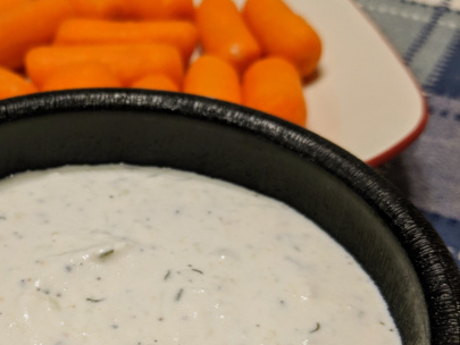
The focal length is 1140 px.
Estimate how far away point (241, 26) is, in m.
0.365
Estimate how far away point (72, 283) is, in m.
0.251
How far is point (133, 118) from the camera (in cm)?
27.4
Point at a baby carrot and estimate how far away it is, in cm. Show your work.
Pixel: (109, 57)
Edge pixels: (25, 59), (182, 60)
Span in pixels = sqrt((182 - 25)**2 + (60 - 59)**2) = 157 px
Physical span ~ 4.8 cm
Distance from the camera = focal length * physical span / span in pixels = 1140 * 4.8 / 157 = 34.9 cm
